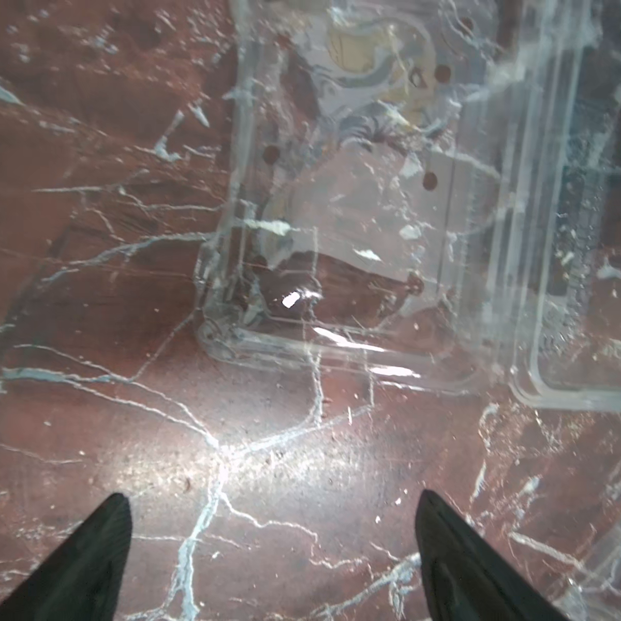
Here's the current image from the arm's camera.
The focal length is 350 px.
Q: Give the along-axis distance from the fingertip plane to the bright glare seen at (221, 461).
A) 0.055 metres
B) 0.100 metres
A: A
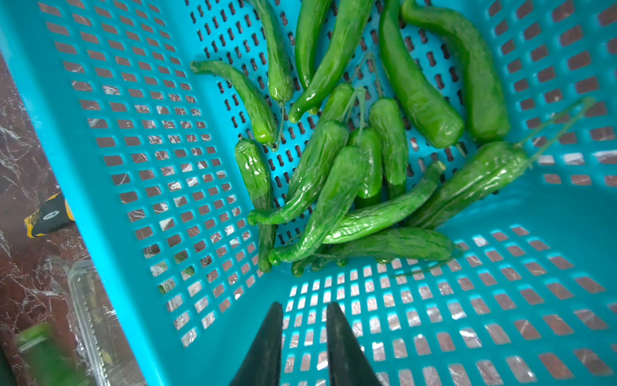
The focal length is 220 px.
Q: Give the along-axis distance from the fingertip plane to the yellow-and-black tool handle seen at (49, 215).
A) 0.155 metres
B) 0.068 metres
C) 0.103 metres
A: A
